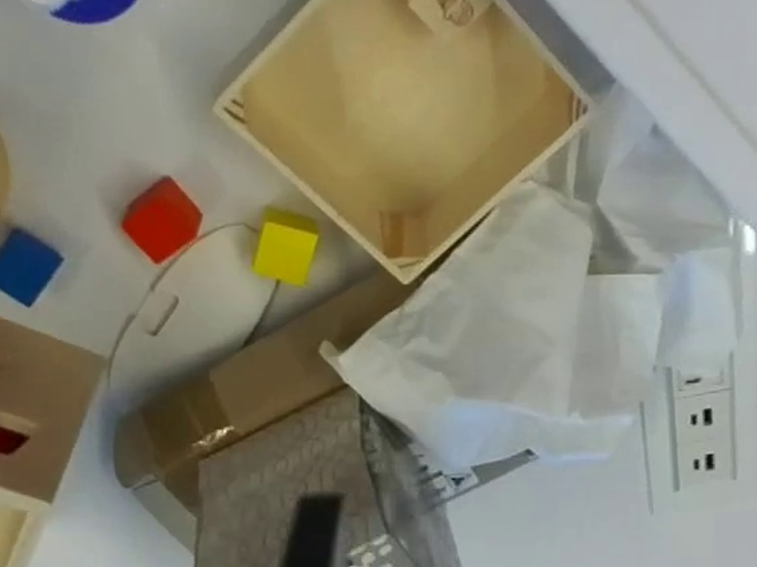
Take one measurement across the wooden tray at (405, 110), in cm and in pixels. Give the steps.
Real span ≈ 13.4 cm
Edge pixels: (311, 0), (497, 203)
Span in pixels = √((497 - 311)² + (203 - 0)²) = 275 px
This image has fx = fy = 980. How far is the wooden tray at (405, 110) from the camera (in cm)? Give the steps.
Depth = focal length · real span / span in pixels = 980 · 13.4 / 275 = 47.8 cm
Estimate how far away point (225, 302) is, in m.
0.570
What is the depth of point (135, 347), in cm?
58.2
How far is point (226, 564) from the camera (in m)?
0.483
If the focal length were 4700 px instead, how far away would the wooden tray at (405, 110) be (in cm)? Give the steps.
Depth = focal length · real span / span in pixels = 4700 · 13.4 / 275 = 229.0 cm
